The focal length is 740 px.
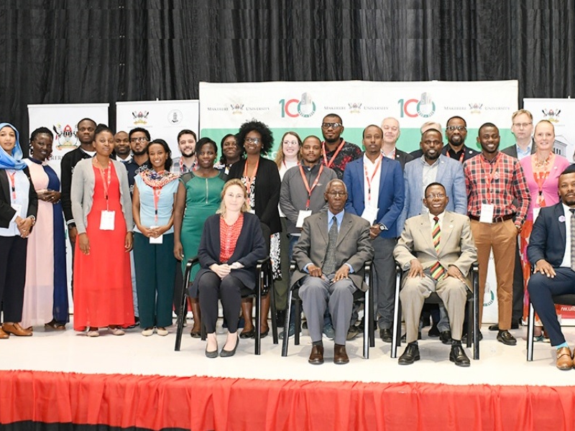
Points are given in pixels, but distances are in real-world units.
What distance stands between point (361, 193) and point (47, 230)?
2.42 meters

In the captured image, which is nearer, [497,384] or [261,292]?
[497,384]

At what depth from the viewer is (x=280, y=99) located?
665cm

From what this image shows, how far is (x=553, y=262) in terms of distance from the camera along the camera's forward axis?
455 centimetres

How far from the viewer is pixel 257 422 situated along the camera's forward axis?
12.0ft

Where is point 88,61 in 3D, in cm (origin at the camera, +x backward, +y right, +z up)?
(-754, -199, 154)

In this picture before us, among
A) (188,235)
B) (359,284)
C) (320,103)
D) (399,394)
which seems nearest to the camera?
(399,394)

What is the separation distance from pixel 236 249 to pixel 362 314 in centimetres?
168

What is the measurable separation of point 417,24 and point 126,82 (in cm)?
291

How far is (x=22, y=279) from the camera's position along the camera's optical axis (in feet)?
18.2

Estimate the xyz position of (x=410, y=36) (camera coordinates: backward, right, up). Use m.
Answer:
(-6.99, 1.18, 1.72)

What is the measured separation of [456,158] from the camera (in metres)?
5.59

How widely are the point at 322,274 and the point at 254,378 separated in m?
1.05

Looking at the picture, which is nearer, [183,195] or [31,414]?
[31,414]

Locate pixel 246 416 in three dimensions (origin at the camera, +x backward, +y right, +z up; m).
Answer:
(-3.67, -0.20, -1.00)

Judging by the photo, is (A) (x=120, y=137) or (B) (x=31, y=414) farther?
(A) (x=120, y=137)

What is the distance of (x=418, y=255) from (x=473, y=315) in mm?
517

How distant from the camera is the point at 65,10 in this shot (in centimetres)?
763

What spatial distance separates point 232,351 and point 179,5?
3983 mm

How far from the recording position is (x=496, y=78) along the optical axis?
22.5 ft

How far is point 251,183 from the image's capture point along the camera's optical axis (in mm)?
5437

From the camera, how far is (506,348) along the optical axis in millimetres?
4884

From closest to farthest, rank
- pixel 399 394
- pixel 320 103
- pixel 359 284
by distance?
pixel 399 394 < pixel 359 284 < pixel 320 103
